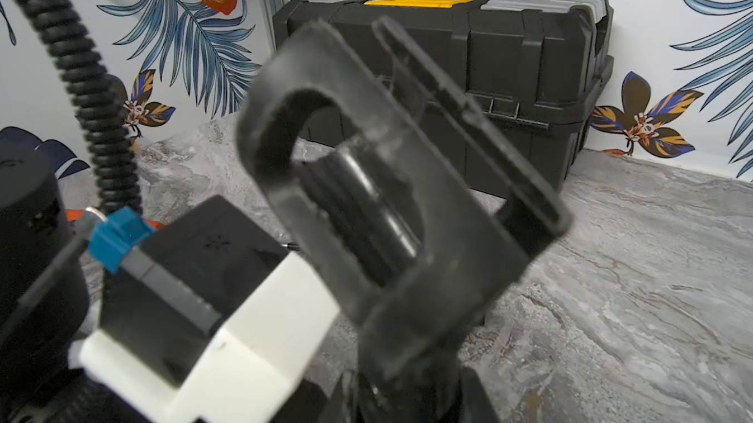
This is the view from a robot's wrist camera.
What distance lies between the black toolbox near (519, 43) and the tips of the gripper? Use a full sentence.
Measured at the fingertips, my distance to the black toolbox near (519, 43) is 310 millimeters.
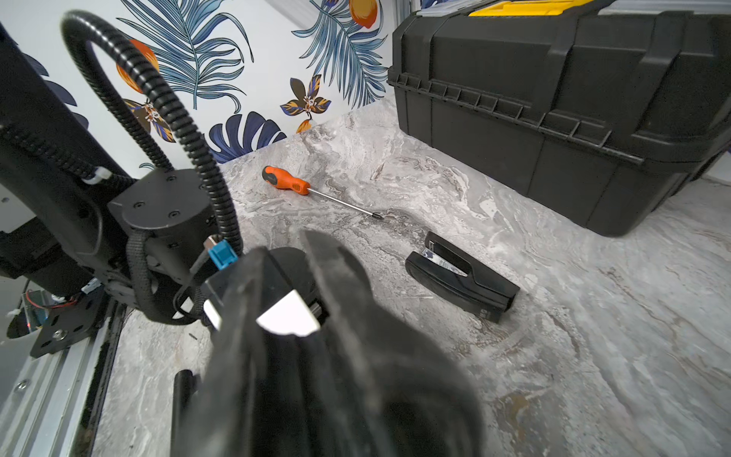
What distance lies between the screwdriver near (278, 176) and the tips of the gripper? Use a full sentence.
Measured at the fingertips, my distance to the screwdriver near (278, 176) is 414 millimeters.
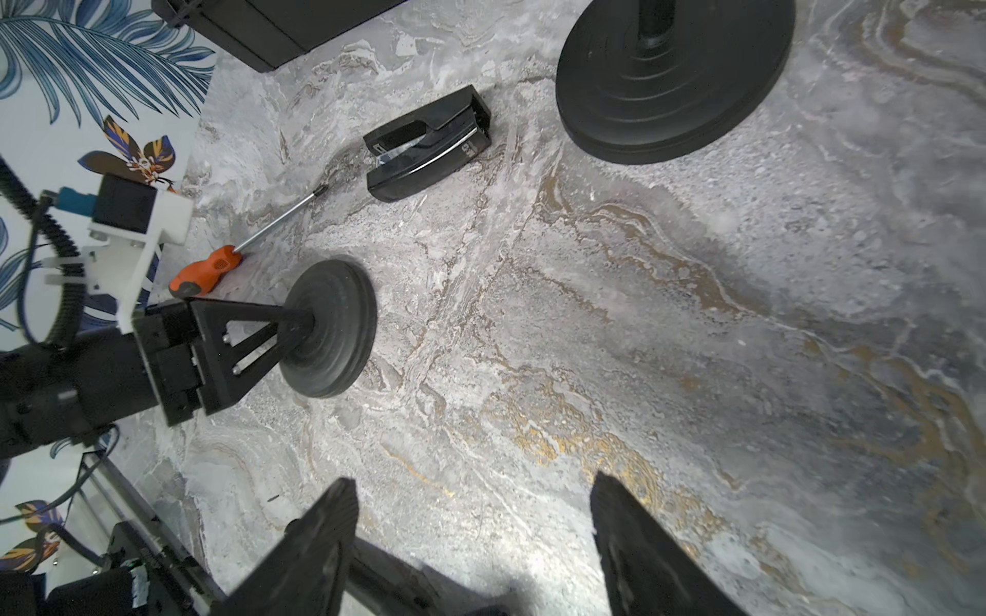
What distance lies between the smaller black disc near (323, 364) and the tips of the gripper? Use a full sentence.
Measured at the fingertips, my distance to the smaller black disc near (323, 364) is 214 millimeters.
